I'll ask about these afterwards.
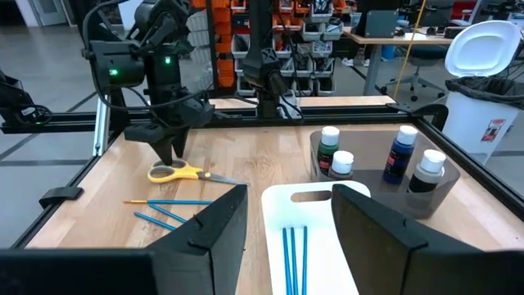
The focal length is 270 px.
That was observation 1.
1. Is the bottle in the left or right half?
Right.
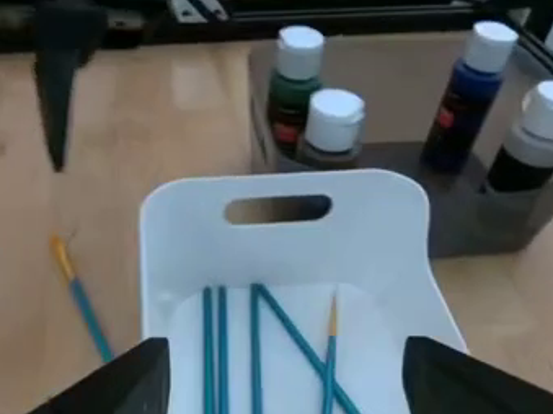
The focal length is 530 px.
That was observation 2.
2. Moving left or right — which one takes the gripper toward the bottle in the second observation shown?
Right.
